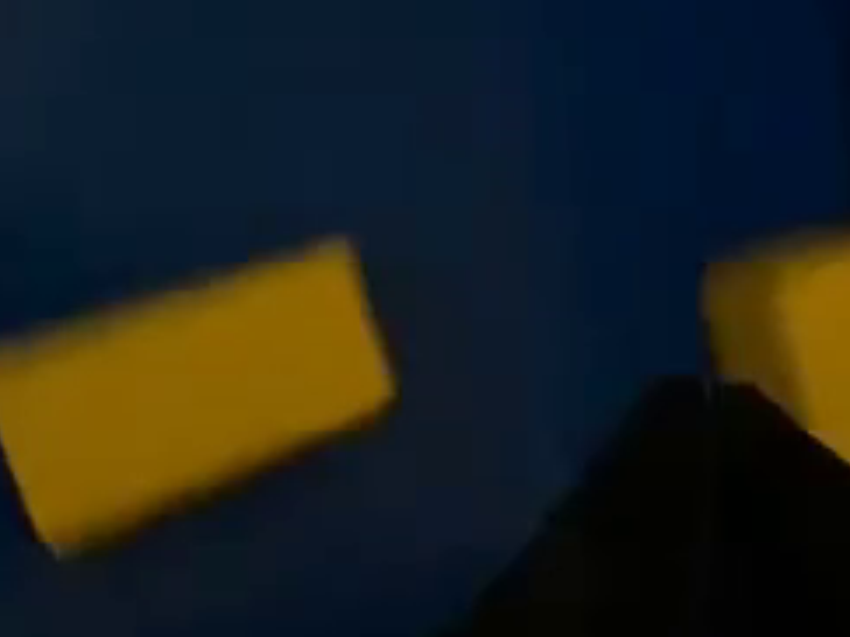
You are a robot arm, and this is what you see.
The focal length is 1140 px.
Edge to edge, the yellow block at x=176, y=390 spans 1.2 inches.
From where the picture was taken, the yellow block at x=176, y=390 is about 7.0 inches away.
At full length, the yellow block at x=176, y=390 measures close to 2.3 inches.
